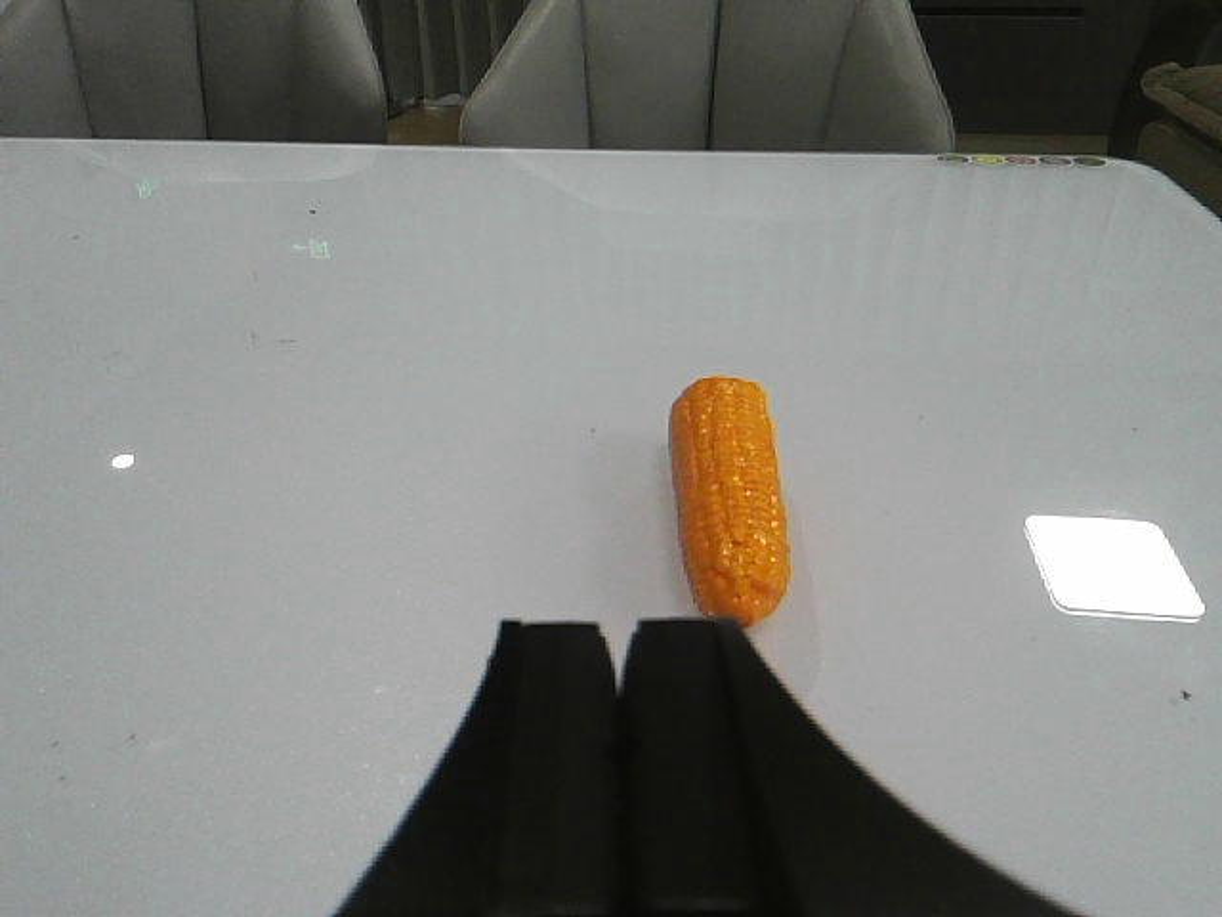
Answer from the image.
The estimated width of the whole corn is 3.9 cm.
